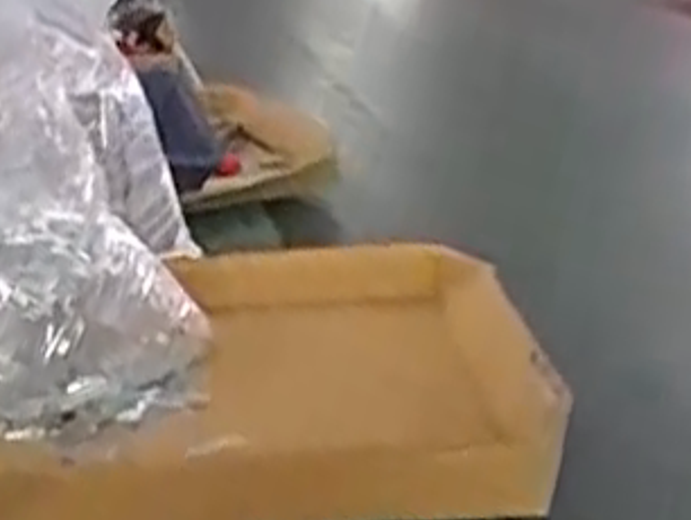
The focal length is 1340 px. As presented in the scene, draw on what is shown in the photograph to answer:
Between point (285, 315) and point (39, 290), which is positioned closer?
point (39, 290)

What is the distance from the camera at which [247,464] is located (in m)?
0.467

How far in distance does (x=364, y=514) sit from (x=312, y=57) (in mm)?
906

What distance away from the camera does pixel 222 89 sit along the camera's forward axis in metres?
1.002

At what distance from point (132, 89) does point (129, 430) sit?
17.8 centimetres

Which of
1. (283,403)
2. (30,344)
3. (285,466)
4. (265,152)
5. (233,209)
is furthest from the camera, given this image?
(265,152)

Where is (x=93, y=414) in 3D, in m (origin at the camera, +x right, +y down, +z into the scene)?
(-0.109, 0.067, 0.574)

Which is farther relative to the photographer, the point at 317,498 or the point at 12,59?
the point at 12,59

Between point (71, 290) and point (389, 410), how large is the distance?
0.495 feet

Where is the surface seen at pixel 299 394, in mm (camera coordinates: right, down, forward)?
(-22, 63, 626)

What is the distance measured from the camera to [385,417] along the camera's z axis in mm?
596

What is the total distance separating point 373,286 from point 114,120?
15.5cm

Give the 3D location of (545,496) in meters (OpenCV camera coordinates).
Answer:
(0.074, 0.088, 0.510)

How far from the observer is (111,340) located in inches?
21.48

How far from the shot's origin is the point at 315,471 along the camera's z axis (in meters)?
0.475

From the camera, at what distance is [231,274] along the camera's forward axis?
693mm

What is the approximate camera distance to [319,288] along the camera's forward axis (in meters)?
0.688

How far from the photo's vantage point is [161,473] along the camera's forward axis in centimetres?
46.7

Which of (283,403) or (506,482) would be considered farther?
(283,403)

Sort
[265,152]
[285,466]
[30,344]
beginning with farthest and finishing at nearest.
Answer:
[265,152] → [30,344] → [285,466]

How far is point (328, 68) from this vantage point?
4.286 ft

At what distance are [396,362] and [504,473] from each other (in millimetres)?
125

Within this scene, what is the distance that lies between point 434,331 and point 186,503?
20.7cm
